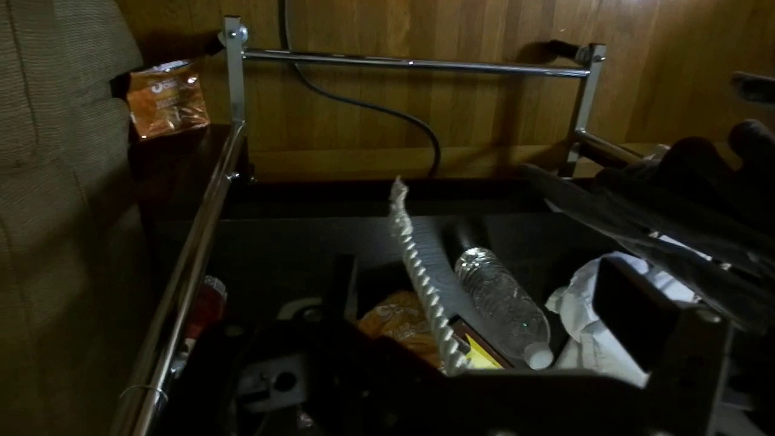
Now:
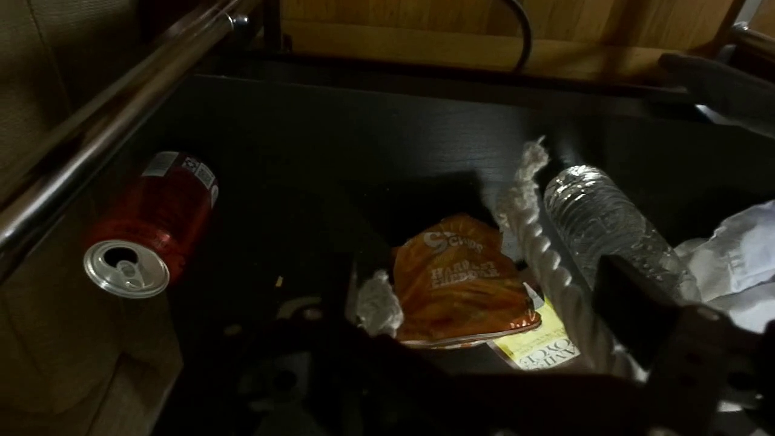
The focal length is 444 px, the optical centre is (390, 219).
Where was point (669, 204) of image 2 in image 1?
[540, 265]
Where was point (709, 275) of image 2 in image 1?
[576, 311]
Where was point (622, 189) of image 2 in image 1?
[502, 261]
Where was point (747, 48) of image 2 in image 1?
[587, 145]
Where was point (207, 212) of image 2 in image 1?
[223, 309]
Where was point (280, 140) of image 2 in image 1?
[270, 255]
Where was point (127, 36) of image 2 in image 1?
[125, 180]
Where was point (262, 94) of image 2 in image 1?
[257, 227]
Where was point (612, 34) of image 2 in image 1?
[498, 139]
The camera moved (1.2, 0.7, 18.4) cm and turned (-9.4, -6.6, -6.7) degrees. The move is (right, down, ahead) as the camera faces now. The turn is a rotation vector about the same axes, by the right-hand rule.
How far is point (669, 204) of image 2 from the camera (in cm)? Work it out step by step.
Same point in image 1: (540, 265)
Lens distortion: small
With the camera's turn undone = (540, 265) rotated by (9.4, 6.6, 6.7) degrees = (596, 213)
Parallax in x = 596 − 669 = -73 px
Pixels from centre = 596 − 390 = 206 px
Depth = (focal length × move right − pixels from centre × move ahead) ÷ parallax = (444 × 1.2 − 206 × 18.4) ÷ (-73) = (532.8 − 3790.4) ÷ (-73) = -3257.6 ÷ (-73) = 44.6 cm
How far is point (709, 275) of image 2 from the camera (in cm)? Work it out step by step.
Same point in image 1: (576, 311)
Lens distortion: small
With the camera's turn undone = (576, 311) rotated by (9.4, 6.6, 6.7) degrees = (625, 265)
Parallax in x = 625 − 709 = -84 px
Pixels from centre = 625 − 390 = 235 px
Depth = (focal length × move right − pixels from centre × move ahead) ÷ parallax = (444 × 1.2 − 235 × 18.4) ÷ (-84) = (532.8 − 4324) ÷ (-84) = -3791.2 ÷ (-84) = 45.1 cm
